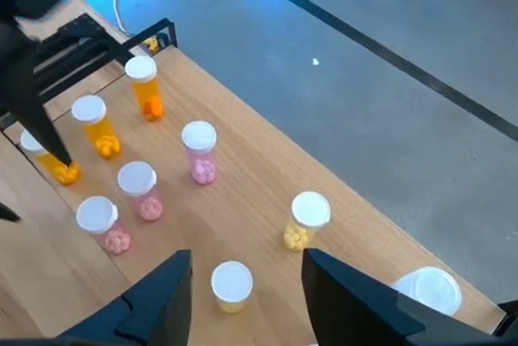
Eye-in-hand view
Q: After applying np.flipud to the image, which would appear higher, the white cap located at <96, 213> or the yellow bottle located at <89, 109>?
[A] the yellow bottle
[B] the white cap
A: [B]
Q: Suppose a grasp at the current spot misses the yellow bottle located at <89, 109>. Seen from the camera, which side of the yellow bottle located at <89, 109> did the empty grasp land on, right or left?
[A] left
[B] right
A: [B]
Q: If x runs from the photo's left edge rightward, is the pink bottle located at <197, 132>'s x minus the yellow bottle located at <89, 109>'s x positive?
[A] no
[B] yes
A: [B]
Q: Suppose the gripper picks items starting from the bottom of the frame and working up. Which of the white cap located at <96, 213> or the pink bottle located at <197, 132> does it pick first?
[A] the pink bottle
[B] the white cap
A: [B]
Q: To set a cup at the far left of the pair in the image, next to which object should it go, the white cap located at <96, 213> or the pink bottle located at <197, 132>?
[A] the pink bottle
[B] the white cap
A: [B]
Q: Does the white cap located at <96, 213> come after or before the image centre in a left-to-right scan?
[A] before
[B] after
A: [A]
